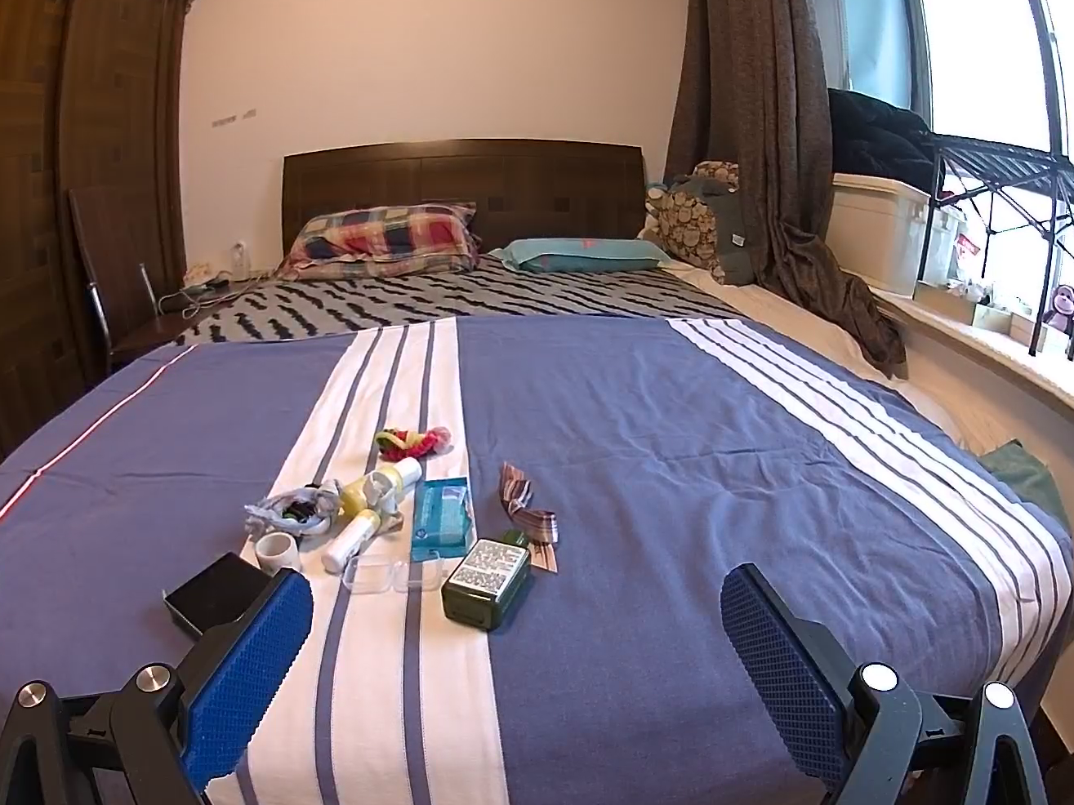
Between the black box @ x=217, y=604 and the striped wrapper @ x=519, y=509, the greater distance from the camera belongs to the striped wrapper.
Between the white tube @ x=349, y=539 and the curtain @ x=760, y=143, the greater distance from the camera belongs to the curtain.
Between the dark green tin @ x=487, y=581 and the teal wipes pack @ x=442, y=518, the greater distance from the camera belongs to the teal wipes pack.
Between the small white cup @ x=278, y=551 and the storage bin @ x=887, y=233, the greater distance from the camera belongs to the storage bin.
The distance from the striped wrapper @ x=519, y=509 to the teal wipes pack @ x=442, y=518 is 6.1cm.
